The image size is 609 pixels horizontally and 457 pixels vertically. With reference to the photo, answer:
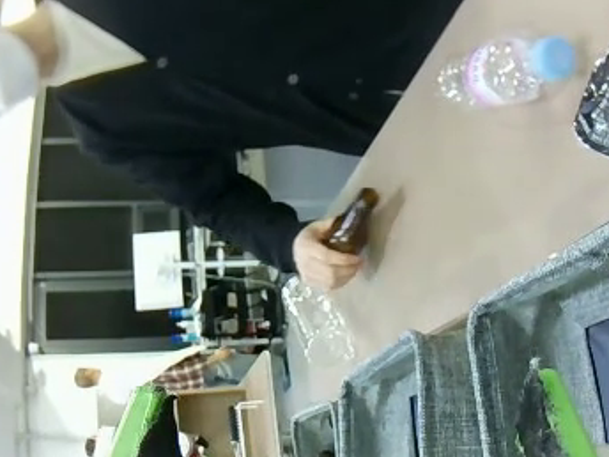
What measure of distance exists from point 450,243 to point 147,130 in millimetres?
507

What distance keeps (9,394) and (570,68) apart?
5358mm

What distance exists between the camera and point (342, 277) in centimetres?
89.8

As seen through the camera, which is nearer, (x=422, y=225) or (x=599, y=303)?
(x=599, y=303)

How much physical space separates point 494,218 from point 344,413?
323 mm

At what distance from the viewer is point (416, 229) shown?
75.4cm

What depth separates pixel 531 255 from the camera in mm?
523

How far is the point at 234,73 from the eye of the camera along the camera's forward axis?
90.5 centimetres

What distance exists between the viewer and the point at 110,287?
5.459m

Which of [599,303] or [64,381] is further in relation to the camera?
[64,381]

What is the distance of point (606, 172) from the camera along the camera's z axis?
1.400ft

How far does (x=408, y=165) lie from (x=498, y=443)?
1.361 ft

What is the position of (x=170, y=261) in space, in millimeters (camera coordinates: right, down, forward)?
(-1111, 269, 5292)

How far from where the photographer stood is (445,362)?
1.697ft

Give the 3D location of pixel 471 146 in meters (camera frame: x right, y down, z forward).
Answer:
(0.164, -0.082, 0.620)

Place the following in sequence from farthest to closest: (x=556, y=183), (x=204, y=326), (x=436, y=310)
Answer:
(x=204, y=326) > (x=436, y=310) > (x=556, y=183)

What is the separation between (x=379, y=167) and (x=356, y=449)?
0.371 meters

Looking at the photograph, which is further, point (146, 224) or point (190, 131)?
point (146, 224)

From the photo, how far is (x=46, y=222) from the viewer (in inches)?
215.80

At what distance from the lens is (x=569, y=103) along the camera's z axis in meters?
0.464

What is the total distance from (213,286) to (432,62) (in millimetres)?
4263

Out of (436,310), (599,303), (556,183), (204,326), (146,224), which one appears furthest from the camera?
(146,224)

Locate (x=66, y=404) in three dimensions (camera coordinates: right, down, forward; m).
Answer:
(-2.033, 1.482, 5.112)
